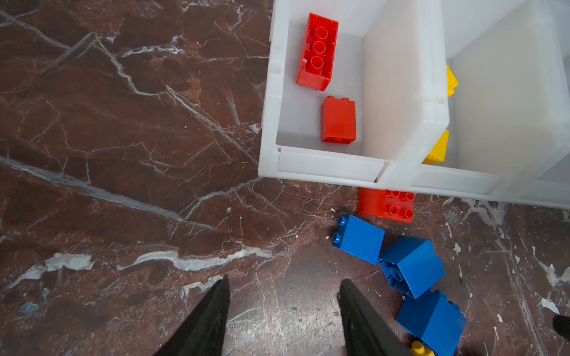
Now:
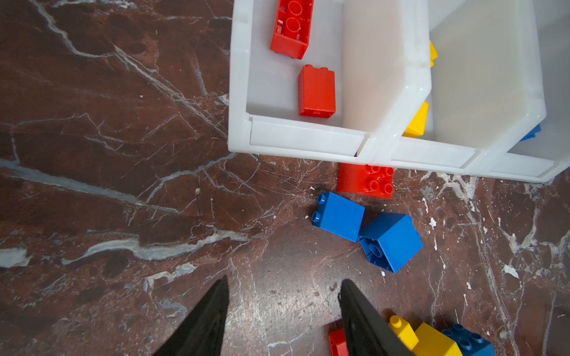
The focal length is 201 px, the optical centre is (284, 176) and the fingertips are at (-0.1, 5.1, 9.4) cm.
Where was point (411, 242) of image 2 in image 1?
[433, 267]
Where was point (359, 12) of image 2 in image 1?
[379, 48]
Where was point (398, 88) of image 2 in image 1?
[417, 122]
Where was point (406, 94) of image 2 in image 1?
[424, 128]
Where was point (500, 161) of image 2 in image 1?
[530, 189]
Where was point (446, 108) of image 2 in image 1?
[469, 134]
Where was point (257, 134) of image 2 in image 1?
[284, 162]
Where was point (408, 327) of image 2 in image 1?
[432, 354]
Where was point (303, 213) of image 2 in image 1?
[324, 233]
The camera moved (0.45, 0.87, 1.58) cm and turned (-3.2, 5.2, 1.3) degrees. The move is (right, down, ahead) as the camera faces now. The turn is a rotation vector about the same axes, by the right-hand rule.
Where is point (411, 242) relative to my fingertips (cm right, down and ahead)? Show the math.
Match in image 1: (433, 267)
Lens distortion: small
Without the rotation = (433, 267) rotated by (3.2, -5.2, -1.3) degrees = (405, 246)
Parallax in x = 405 − 411 = -6 px, too small to triangulate
Estimated depth ≈ 17.8 cm
Right of the camera ≈ 11.3 cm
Down from the camera ≈ 5.4 cm
Offset = (right, down, depth) − fingertips = (11.3, 5.4, 17.8) − (-0.1, 5.1, 9.4) = (11.4, 0.3, 8.4) cm
Is that point where the fingertips would close? no
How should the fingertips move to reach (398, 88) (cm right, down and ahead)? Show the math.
Match in image 1: (417, 122)
Lens distortion: small
Without the rotation = (417, 122) rotated by (3.2, -5.2, -1.3) degrees = (393, 110)
Parallax in y = 110 − 88 = 22 px
Pixels from centre = 110 − 176 = -66 px
Depth = (focal length × move down − pixels from centre × move ahead) ÷ parallax = (201 × 0.87 − (-66) × 1.58) ÷ 22 = (174.87 − (-104.28)) ÷ 22 = 279.15 ÷ 22 = 12.7 cm
Right of the camera ≈ 7.3 cm
Down from the camera ≈ -5.2 cm
Offset = (right, down, depth) − fingertips = (7.3, -5.2, 12.7) − (-0.1, 5.1, 9.4) = (7.4, -10.3, 3.3) cm
Is that point where the fingertips would close? no
